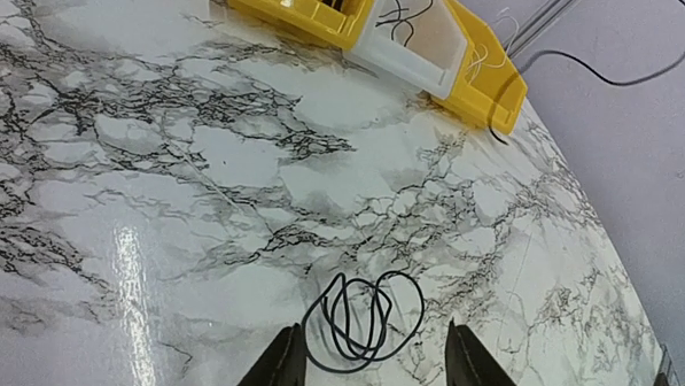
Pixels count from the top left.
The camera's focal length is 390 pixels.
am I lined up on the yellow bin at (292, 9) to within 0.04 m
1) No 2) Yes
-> 1
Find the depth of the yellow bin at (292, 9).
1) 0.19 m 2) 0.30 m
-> 2
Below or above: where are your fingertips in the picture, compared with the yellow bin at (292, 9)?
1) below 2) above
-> 1
